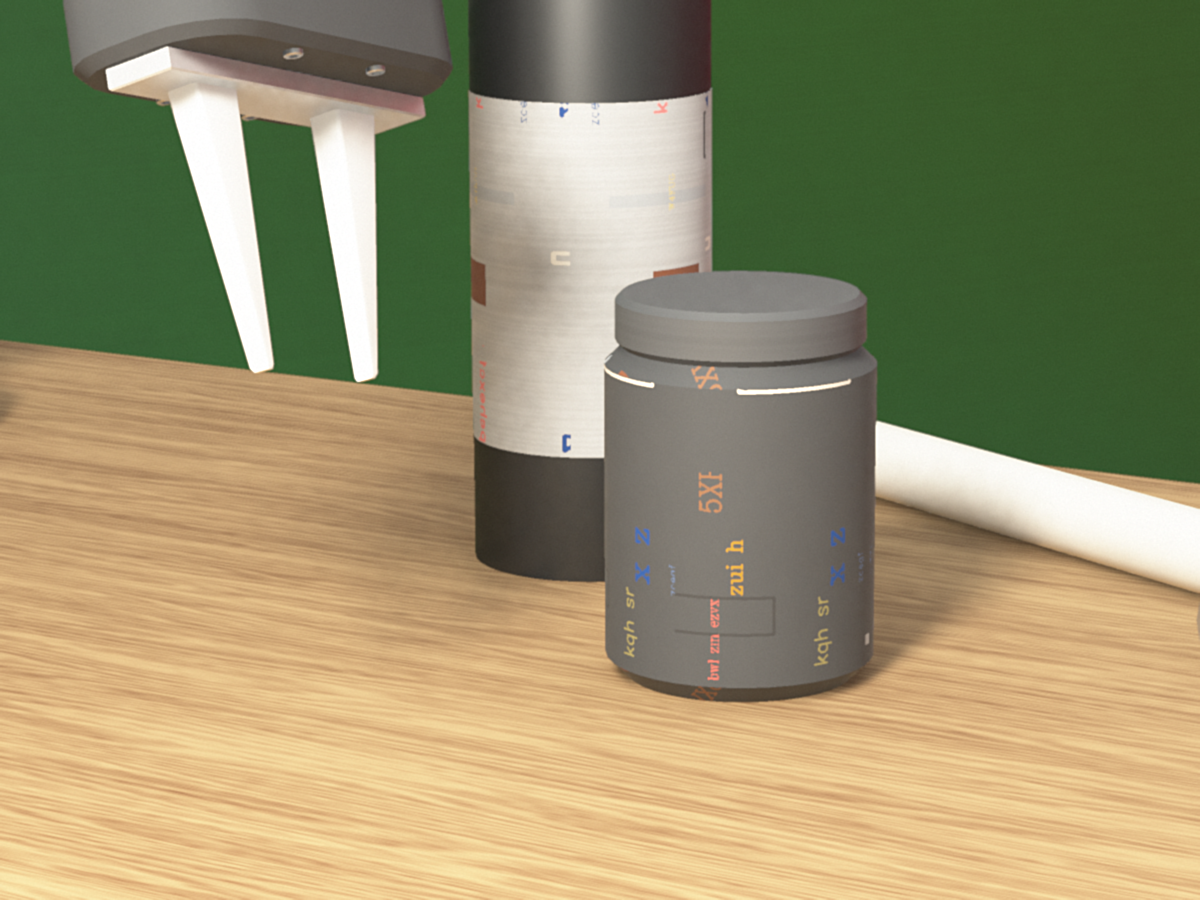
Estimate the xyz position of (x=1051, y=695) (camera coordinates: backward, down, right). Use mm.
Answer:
(-982, 68, 126)

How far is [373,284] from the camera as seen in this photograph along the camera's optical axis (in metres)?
0.93

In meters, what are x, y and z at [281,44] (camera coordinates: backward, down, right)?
(-0.881, -0.101, -0.079)

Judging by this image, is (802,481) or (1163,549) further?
(1163,549)

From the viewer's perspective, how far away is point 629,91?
3.515 ft

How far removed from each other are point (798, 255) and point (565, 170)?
108.62 inches

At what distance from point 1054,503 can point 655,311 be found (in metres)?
0.21

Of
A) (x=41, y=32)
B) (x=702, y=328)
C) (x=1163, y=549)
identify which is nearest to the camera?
(x=702, y=328)

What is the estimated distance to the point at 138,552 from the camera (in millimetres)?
1143

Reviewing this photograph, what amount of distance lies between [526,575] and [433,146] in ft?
8.17

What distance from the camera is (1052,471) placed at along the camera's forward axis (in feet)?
3.73

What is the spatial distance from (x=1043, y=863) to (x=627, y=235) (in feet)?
0.99

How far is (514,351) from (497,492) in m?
0.05

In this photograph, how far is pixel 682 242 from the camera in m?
1.09

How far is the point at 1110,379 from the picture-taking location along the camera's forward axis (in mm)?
4074

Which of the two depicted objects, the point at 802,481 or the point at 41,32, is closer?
the point at 802,481

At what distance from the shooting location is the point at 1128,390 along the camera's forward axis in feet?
13.42

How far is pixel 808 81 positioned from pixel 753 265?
0.21 m

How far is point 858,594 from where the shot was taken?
0.98 meters

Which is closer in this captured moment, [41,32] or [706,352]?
[706,352]

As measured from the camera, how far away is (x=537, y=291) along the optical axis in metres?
1.09

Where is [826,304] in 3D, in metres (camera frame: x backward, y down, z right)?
(-0.963, -0.040, 0.062)

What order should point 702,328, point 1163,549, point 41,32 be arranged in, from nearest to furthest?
1. point 702,328
2. point 1163,549
3. point 41,32
